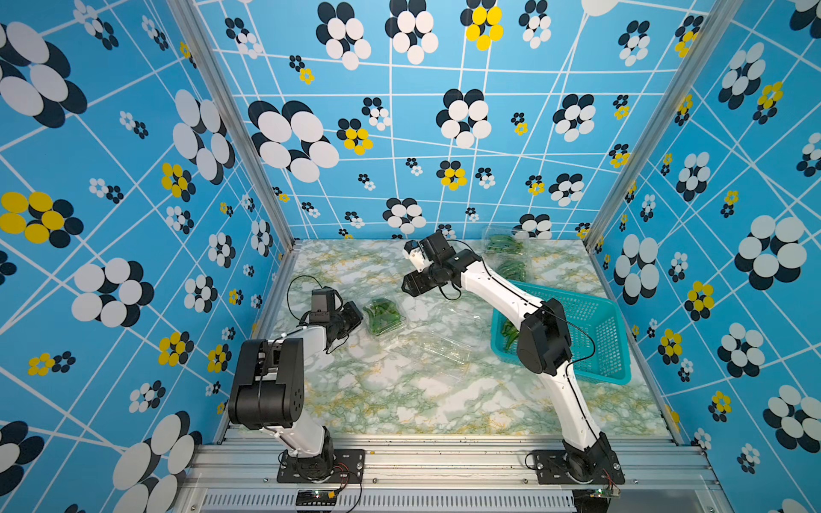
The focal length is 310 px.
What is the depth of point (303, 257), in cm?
118.7
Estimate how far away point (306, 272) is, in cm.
113.7
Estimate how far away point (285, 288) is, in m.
1.11
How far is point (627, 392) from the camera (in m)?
0.87
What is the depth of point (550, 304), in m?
0.59
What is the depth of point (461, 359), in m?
0.93
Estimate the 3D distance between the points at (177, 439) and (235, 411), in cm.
42.4
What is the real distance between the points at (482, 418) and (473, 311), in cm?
32.7
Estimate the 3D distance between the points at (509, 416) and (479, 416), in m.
0.08
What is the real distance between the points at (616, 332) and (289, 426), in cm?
85.0
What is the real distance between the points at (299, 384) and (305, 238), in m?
0.85
